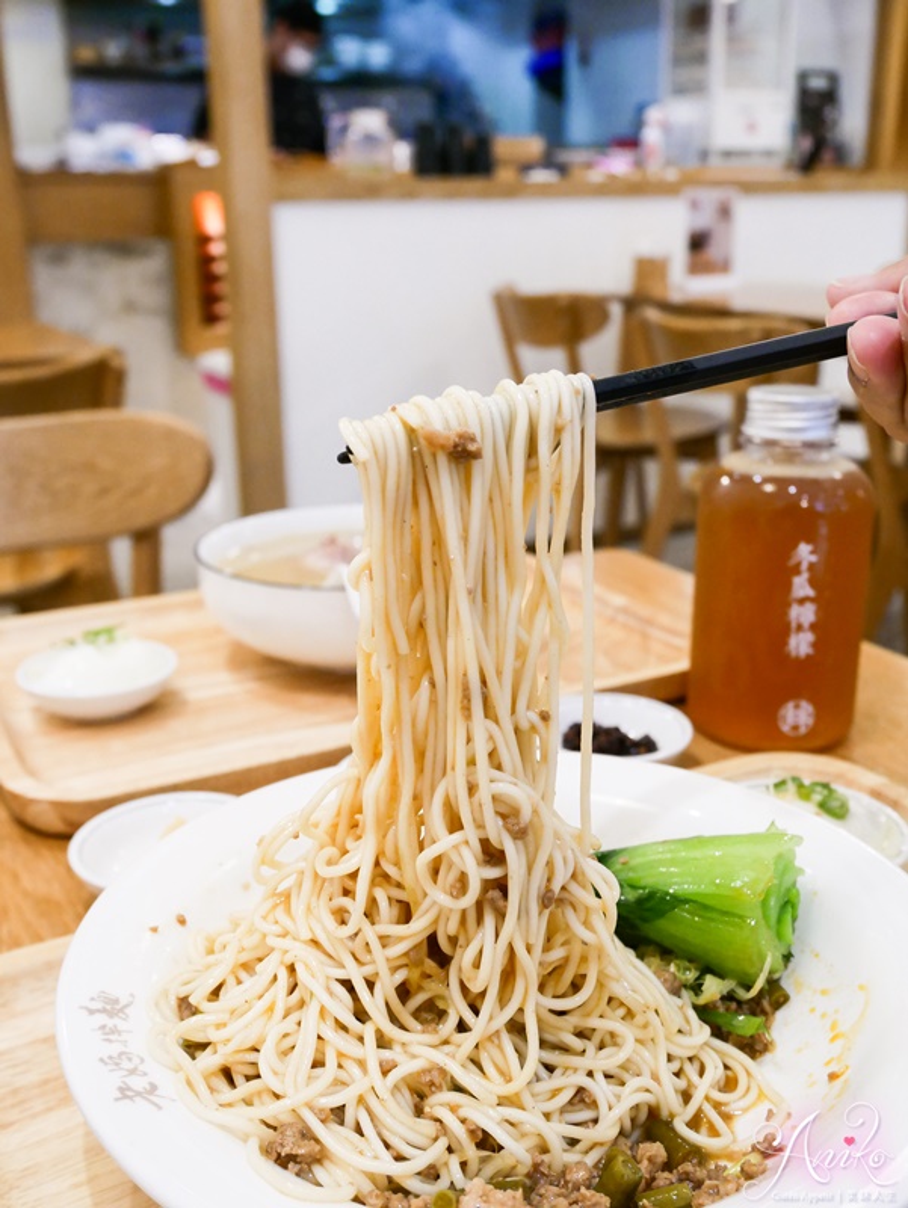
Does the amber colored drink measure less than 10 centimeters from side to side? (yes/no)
yes

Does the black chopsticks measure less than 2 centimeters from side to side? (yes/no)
yes

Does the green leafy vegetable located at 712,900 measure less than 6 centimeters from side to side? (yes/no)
yes

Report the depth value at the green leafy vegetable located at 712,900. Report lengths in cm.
49.3 centimeters

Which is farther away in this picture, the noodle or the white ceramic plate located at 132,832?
the white ceramic plate

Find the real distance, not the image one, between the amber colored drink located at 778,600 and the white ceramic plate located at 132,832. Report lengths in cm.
24.3 centimeters

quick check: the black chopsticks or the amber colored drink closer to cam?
the black chopsticks

